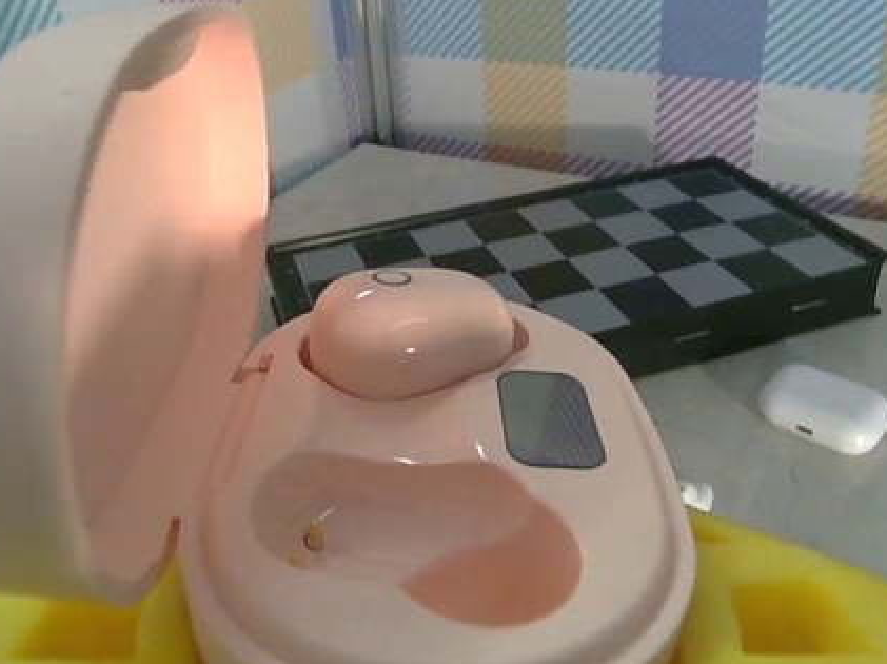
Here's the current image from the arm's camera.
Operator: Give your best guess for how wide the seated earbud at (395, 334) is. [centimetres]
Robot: about 2.1 cm
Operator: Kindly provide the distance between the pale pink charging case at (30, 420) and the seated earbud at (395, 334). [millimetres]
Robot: about 40 mm
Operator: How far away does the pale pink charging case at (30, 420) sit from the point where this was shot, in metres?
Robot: about 0.045 m
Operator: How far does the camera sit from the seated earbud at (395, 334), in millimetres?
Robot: about 80 mm
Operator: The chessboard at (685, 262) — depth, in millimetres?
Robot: about 506 mm
